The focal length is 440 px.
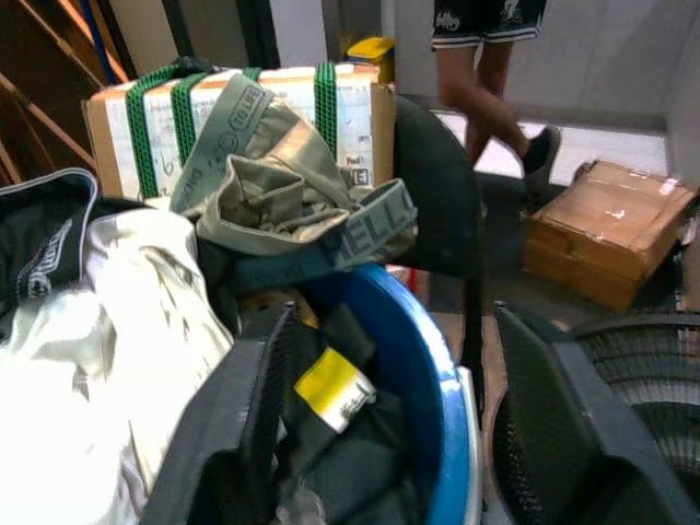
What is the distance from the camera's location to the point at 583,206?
101.7 centimetres

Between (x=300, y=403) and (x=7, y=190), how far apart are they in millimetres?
212

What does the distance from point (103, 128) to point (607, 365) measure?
1.577 feet

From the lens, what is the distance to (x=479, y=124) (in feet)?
3.75

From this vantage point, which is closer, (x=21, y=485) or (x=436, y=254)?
(x=21, y=485)

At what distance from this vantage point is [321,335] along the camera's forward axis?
317 mm

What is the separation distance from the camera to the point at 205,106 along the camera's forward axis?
33.6cm

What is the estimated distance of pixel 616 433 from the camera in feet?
0.23

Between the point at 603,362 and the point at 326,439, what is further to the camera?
the point at 603,362

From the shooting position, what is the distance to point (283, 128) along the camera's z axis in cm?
30.8

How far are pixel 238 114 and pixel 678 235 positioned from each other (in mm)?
1038

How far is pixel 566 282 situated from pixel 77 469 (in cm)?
106.4

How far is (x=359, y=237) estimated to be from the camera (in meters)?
0.30

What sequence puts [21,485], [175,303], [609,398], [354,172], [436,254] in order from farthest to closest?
[436,254] > [354,172] > [175,303] > [21,485] > [609,398]

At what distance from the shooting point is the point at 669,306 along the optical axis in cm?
94.7

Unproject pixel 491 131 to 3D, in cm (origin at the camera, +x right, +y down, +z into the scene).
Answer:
(37.1, -32.9, 116.2)

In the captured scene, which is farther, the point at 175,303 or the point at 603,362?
the point at 603,362

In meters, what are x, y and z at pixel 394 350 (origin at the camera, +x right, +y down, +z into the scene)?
(0.029, 0.063, 0.297)

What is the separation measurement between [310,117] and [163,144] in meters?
0.12

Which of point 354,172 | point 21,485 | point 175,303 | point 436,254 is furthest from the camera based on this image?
point 436,254

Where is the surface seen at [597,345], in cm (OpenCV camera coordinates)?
(22.7, 8.2, 40.4)

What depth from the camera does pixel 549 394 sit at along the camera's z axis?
81 mm

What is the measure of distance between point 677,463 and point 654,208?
762 millimetres
